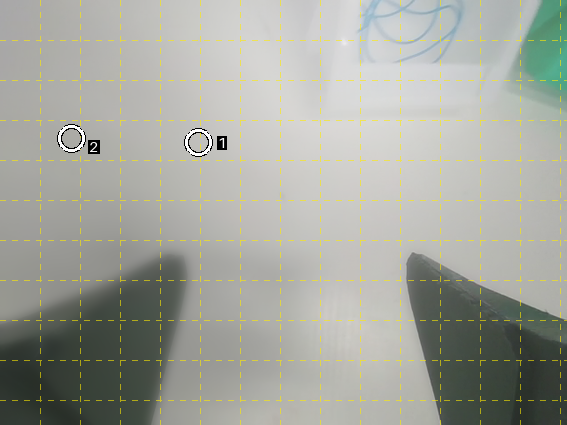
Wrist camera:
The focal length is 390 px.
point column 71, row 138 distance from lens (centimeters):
24
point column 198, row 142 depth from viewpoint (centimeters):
25
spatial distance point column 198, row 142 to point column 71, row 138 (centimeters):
7
